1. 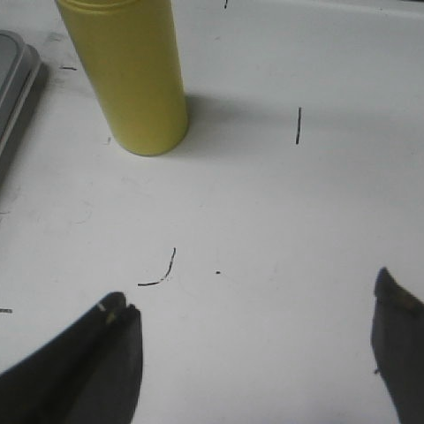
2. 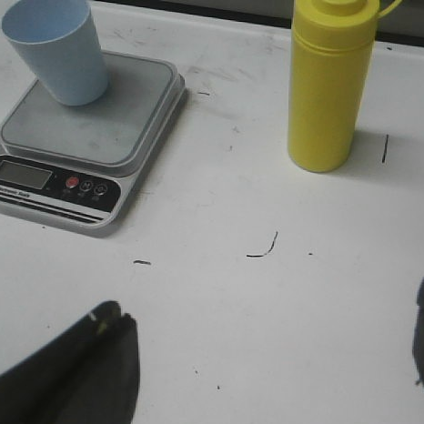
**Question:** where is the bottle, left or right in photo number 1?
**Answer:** left

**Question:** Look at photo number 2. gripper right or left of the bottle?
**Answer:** left

